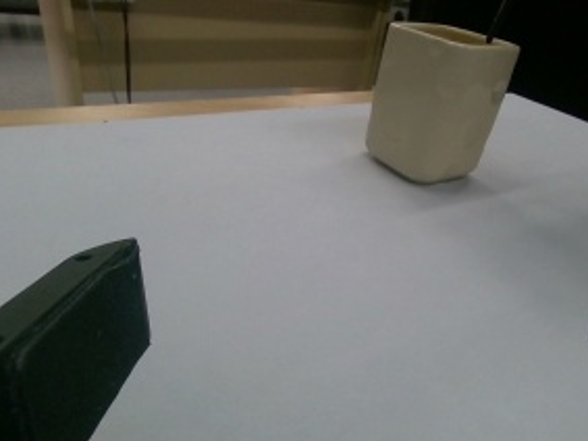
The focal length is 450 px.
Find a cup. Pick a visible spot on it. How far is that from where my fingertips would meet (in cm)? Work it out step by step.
Where the fingertips would meet: pixel (362, 257), depth ≈ 11.2 cm
Cup: pixel (445, 69), depth ≈ 31.2 cm
Forward = object depth - fingertip depth = 31.2 - 11.2 = 20.0 cm
Right of the fingertips ≈ 7.6 cm
Down from the fingertips ≈ -12.7 cm
Total distance = √(forward² + right² + down²) = √(20.0² + 7.6² + (-12.7)²) = 24.9 cm
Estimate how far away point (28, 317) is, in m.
0.063
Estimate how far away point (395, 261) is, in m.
0.273
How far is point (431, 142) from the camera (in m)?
0.341
